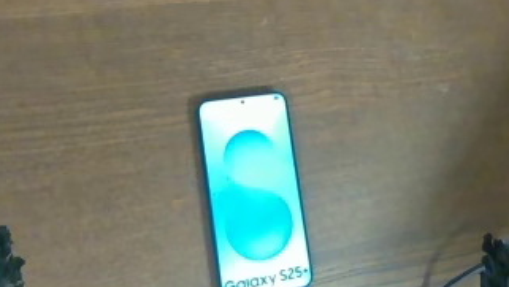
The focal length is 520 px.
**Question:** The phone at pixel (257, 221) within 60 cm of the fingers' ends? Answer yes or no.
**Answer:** Yes

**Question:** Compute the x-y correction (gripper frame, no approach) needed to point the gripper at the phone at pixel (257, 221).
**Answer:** 0.3 cm left / 20.7 cm down

